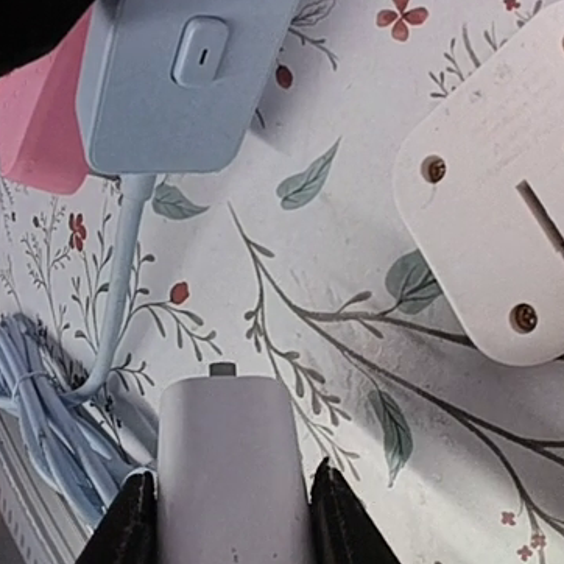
Query: After mirroring the image top-to-bottom, on which side of the gripper, right or left, would the white adapter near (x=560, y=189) sit?
Result: right
Query: From the camera's view, would pushing the white adapter on its right side make it slide toward the pink block near (x=41, y=145)?
Result: yes
Query: If you set aside whichever of the pink block near (x=41, y=145) and the white adapter is farther from the camera, is the white adapter what remains?
Result: yes
Query: To blur out the pink block near (x=41, y=145) for privacy, which half of the image can stay sharp, right or left?
Result: right
Query: In a nearest-first ordering of the white adapter and the pink block near (x=41, y=145) by distance from the camera, would placing the pink block near (x=41, y=145) first be correct or wrong?
Result: wrong
